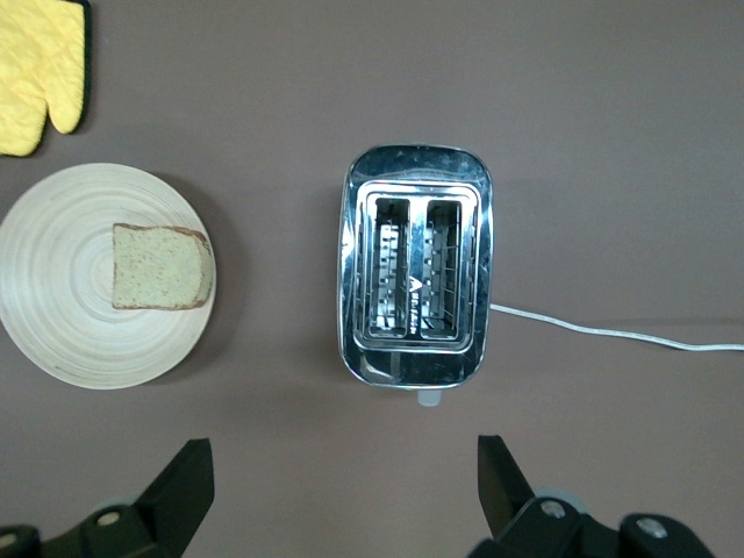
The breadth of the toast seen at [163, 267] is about 13.8 centimetres.
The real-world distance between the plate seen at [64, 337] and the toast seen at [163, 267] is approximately 18.0 centimetres.
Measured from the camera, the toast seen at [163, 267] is 58.6 centimetres away.
